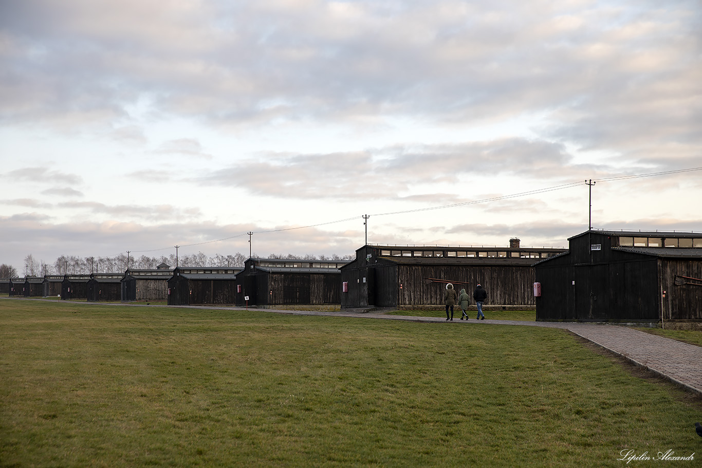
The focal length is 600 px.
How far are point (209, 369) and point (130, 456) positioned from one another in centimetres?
748

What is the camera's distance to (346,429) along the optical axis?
12.6 meters

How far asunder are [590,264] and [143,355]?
2459cm

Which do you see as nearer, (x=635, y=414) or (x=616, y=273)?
(x=635, y=414)

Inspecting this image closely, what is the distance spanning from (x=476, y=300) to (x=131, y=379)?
949 inches

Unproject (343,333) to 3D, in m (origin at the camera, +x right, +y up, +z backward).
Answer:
(-0.34, -4.54, -27.34)

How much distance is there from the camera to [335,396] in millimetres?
14961

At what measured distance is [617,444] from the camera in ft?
37.1

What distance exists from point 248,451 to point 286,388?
15.6ft

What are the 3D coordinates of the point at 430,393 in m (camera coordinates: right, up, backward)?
(2.10, -4.20, -15.78)

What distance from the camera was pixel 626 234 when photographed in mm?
33125

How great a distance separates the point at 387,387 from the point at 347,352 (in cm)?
523

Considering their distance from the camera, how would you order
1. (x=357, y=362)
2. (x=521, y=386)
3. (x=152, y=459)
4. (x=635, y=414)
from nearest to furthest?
(x=152, y=459) → (x=635, y=414) → (x=521, y=386) → (x=357, y=362)

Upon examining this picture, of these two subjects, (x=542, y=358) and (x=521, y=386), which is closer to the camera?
(x=521, y=386)

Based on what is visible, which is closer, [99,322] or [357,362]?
[357,362]

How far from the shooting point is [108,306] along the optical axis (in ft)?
212

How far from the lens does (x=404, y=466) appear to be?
10.7 metres

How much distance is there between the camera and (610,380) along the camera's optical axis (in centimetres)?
1542

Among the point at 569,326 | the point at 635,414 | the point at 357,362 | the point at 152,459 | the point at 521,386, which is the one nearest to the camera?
the point at 152,459

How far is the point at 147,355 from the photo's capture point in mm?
18891

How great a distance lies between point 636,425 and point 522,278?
3902cm

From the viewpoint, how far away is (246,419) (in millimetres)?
12672

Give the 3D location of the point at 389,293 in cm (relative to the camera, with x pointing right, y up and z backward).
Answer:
(315, -487, -4947)
